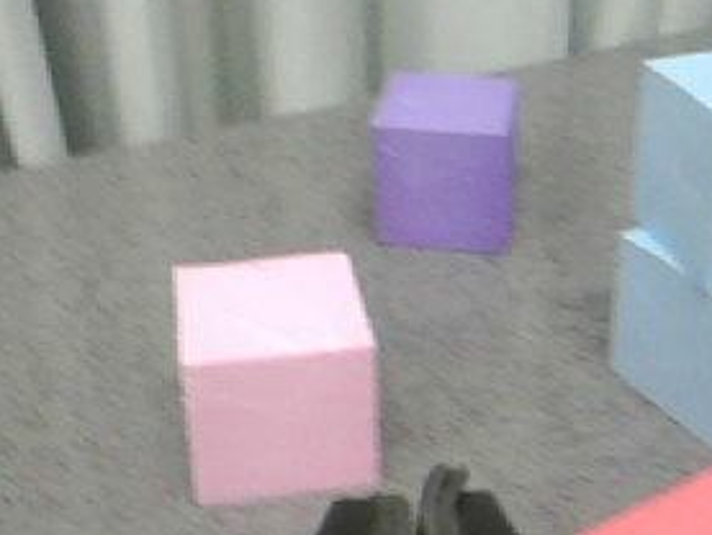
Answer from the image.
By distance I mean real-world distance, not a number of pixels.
1. How far are the point at <546, 207> and the point at <343, 448> from each other? Roughly is fine. Reply in plain English.
About 22 centimeters apart.
2. Find the depth of the point at <147, 435>. Roughly is fine. Reply in plain English.
Approximately 47 centimeters.
3. How far does the point at <353, 60> lie from the point of view of this shot? Roughly is fine. Reply in plain English.
I'd estimate 72 centimeters.
4. Please compare the point at <307, 11> and the point at <343, 448> and say which is nearer to the camera. Reply in plain English.
The point at <343, 448> is closest.
5. Is distance camera to the point at <399, 122> smaller than 94 centimeters? (Y/N)
Y
6. what is distance between the point at <147, 435> and the point at <353, 60>
Roughly is fine. Reply in plain English.
That's roughly 32 centimeters.
7. Tell me how far into the scene the point at <546, 207> sits, measured from the camera. Roughly is fine. Reply in plain English.
It's 60 centimeters away.
